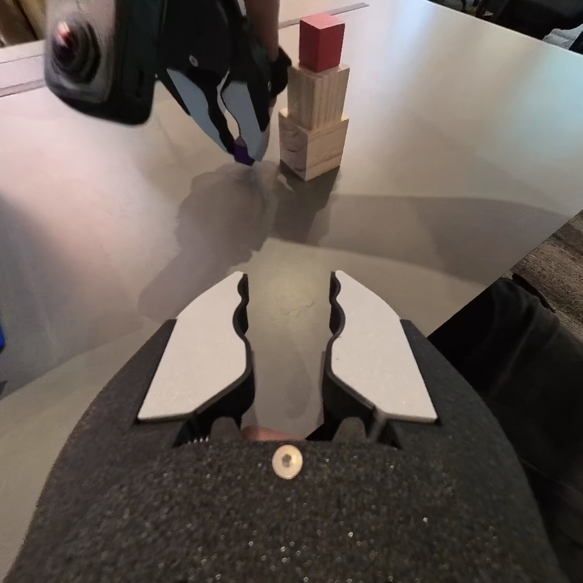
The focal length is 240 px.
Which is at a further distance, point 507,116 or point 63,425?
point 507,116

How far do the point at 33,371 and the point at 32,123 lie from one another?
343 millimetres

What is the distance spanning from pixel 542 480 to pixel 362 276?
0.266m

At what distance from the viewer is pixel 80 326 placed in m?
0.188

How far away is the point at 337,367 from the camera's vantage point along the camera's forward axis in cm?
7.3

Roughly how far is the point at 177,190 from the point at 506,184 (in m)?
0.357

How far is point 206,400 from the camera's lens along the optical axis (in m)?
0.064

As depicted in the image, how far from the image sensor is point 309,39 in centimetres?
18.8

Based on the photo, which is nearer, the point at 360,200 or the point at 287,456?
the point at 287,456

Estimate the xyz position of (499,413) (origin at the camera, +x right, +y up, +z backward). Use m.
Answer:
(0.226, -0.133, -0.266)

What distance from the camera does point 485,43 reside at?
1.465 ft

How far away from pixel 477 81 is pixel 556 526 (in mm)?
559

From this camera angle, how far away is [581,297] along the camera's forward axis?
1.003 metres

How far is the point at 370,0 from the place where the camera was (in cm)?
55.3

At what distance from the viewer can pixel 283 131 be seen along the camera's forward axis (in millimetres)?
255

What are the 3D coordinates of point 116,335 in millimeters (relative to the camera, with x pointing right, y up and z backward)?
(-132, -34, -185)

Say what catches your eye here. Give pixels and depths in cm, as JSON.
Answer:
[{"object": "grey table", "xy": [441, 132], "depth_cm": 31.4}]
